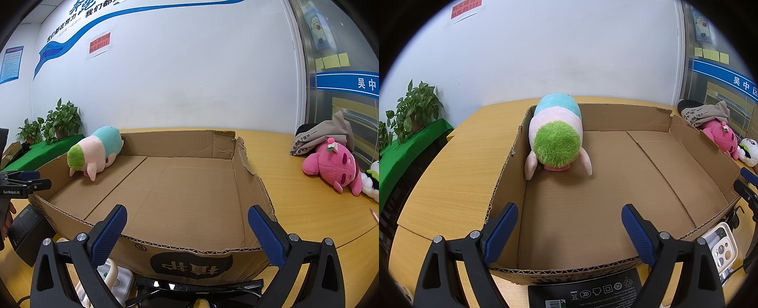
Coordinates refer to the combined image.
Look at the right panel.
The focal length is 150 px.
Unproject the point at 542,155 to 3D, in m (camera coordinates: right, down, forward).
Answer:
(-0.036, -0.011, 0.194)

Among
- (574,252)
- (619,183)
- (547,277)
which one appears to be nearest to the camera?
(547,277)

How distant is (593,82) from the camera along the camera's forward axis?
0.72 meters

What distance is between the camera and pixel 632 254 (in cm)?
13.8

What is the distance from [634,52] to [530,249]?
978mm

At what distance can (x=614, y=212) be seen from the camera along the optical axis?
0.19 meters

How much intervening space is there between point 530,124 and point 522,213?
13.1 cm

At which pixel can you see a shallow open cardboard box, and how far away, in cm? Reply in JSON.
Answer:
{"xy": [616, 266], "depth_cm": 7.9}

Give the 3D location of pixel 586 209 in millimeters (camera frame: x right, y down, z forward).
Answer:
(24, 63, 193)

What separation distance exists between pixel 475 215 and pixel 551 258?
12.9 cm

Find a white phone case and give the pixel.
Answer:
(722, 248)

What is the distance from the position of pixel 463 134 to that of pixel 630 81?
903 mm

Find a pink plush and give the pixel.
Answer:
[720,137]

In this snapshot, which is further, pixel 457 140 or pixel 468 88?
pixel 468 88

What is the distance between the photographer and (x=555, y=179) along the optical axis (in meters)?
0.24

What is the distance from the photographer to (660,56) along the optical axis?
60.2cm

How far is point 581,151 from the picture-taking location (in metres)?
0.22

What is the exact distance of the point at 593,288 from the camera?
0.09 meters

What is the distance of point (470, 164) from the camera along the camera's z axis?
0.27 meters

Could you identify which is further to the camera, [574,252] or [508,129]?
[508,129]

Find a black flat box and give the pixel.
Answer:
(587,292)
